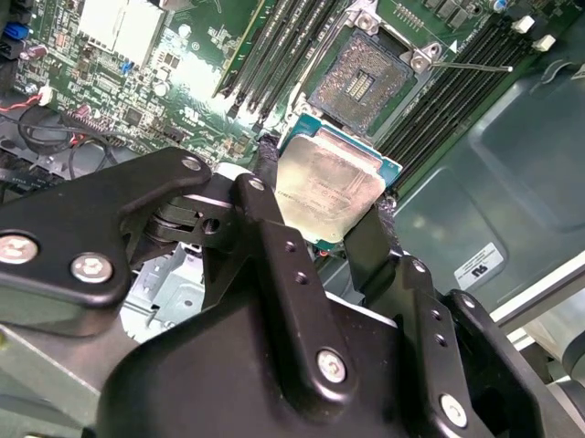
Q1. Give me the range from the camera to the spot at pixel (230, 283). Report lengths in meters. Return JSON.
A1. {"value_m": 0.092}

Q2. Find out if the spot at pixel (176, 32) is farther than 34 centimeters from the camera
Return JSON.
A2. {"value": false}

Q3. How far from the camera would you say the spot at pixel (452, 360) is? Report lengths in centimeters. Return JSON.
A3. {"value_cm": 8.0}

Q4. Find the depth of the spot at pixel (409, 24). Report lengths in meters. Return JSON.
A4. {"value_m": 0.236}

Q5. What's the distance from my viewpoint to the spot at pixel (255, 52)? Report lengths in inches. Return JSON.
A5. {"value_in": 9.7}

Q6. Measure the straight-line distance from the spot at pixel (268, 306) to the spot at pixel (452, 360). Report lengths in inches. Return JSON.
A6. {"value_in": 1.7}

